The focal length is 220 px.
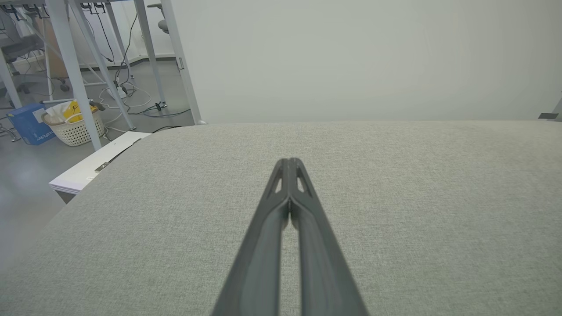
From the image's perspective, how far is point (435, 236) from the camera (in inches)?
8.99

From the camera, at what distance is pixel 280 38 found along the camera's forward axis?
59.5 centimetres

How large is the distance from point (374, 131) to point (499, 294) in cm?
29.6

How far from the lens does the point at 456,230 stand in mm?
232

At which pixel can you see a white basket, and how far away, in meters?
[78,129], 1.185 meters

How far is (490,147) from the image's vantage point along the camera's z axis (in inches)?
14.22

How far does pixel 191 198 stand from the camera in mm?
294

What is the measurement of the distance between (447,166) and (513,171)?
96 mm

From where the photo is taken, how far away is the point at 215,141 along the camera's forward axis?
0.418m

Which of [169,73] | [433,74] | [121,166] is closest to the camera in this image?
[121,166]

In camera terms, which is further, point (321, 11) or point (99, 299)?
point (321, 11)

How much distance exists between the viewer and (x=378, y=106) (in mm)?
680

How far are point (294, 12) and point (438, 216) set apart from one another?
555 mm

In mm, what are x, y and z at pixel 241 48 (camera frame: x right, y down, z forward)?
(-116, -291, 619)

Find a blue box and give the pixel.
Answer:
(28, 125)

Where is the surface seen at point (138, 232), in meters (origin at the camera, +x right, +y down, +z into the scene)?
(-0.174, 0.102, 0.254)

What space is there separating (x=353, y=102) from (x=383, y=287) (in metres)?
0.575

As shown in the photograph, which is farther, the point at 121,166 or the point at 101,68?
the point at 101,68

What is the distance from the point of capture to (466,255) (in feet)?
0.692
